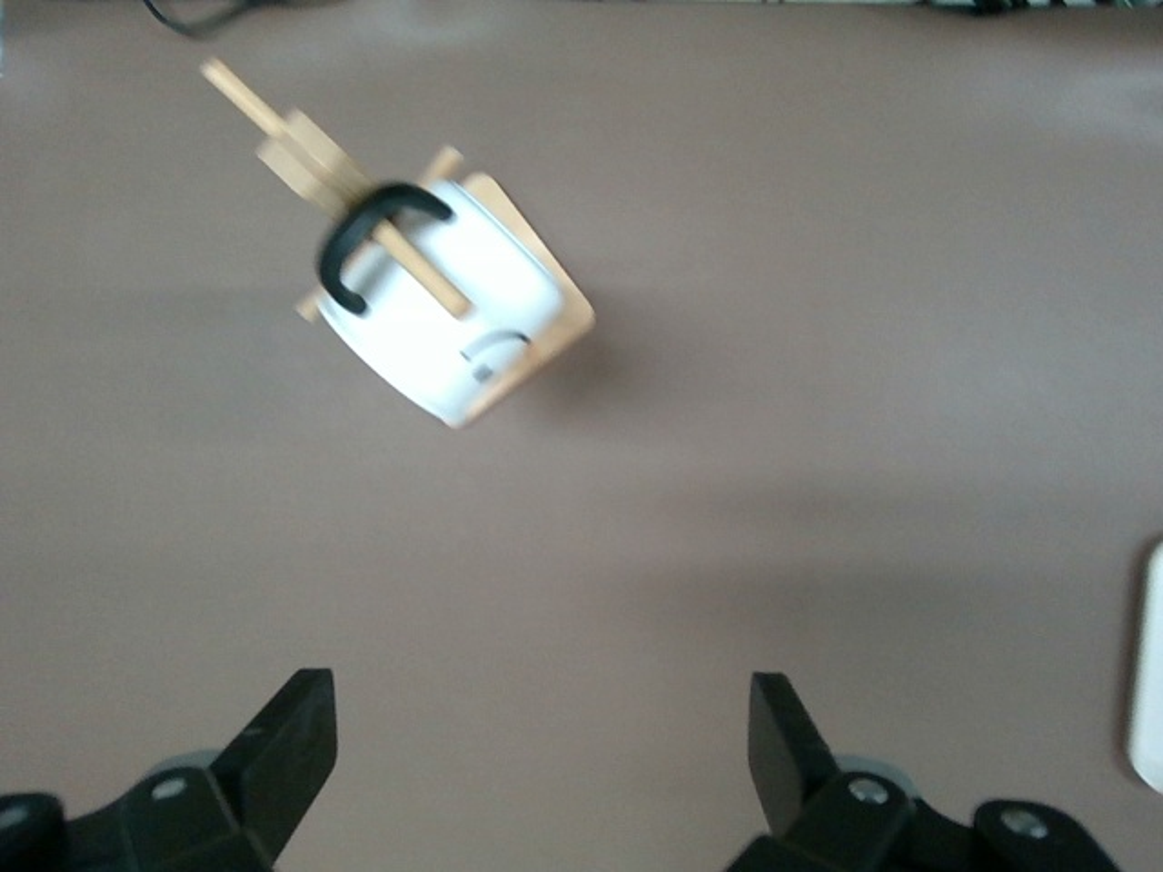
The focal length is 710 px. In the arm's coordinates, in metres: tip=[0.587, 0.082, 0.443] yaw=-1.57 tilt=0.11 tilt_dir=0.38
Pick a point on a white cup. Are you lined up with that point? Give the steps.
White cup: pixel (438, 358)
Spot straight below the gripper: (598, 522)
Gap right in the picture ≈ -0.064 m
Gap up in the picture ≈ 0.106 m
Picture right, in the arm's axes = (cos(yaw), sin(yaw)) = (cos(-1.57), sin(-1.57)) = (0.001, -1.000)
Picture up, in the arm's axes = (-sin(yaw), cos(yaw)) = (1.000, 0.001)
Move = gap right × picture right + gap up × picture up = -0.064 × (0.001, -1.000) + 0.106 × (1.000, 0.001) = (0.106, 0.064) m
Goal = tip + move = (0.587, 0.082) + (0.106, 0.064) = (0.693, 0.146) m
Length of the move = √(0.106² + 0.064²) = 0.124 m
Lined up (within 0.02 m)? 0.124 ≥ 0.02, so no
